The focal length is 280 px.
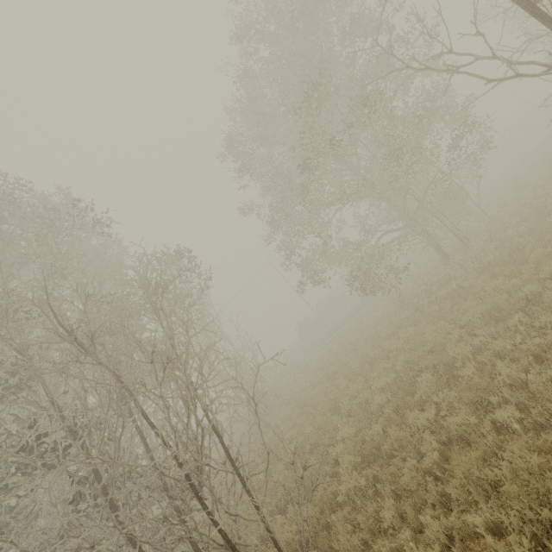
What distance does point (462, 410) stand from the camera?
5102 millimetres

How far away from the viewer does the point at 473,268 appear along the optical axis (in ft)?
38.1

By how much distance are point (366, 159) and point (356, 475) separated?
560 inches

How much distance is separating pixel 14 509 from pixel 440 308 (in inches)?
570

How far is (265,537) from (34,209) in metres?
12.2

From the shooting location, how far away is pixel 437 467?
16.3 ft

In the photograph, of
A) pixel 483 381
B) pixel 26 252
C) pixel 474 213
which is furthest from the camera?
pixel 474 213

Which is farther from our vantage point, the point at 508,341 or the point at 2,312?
the point at 2,312

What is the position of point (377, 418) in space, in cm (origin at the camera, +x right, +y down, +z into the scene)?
(288, 406, 785)

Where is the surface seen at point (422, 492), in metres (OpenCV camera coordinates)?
(2.39, 3.55, 4.51)

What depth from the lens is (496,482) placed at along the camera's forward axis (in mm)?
4016

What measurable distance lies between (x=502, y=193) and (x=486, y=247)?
1244cm

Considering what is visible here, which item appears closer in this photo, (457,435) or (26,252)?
(457,435)

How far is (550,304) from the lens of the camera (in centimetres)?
608

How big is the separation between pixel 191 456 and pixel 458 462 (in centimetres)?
443

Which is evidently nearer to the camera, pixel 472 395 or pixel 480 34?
pixel 472 395

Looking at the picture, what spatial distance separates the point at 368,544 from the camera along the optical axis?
16.1 feet

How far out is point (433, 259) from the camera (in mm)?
18078

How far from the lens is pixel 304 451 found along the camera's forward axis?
9656mm

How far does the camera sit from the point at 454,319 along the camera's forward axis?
347 inches

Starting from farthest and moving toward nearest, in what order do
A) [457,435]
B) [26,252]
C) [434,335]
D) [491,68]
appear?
[491,68] > [26,252] > [434,335] > [457,435]
